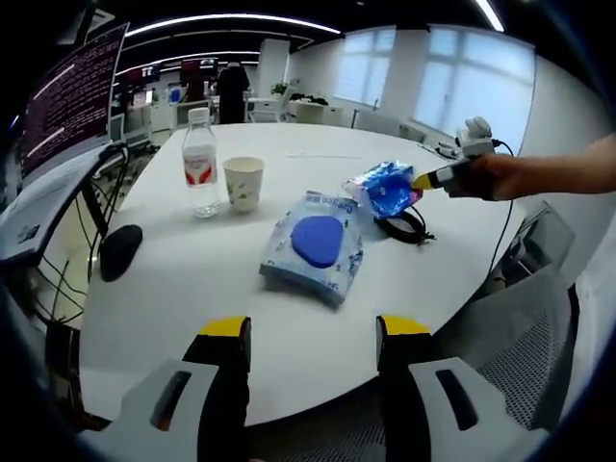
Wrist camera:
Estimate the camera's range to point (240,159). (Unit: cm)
Approx. 31.6cm.
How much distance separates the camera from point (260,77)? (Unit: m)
Approx. 4.410m.
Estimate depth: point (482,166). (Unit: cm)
Approx. 22.7cm.
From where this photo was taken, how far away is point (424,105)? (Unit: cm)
Approx. 220.0cm.
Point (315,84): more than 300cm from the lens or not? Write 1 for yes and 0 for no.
1
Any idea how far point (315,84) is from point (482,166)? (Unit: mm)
Approx. 5465mm.
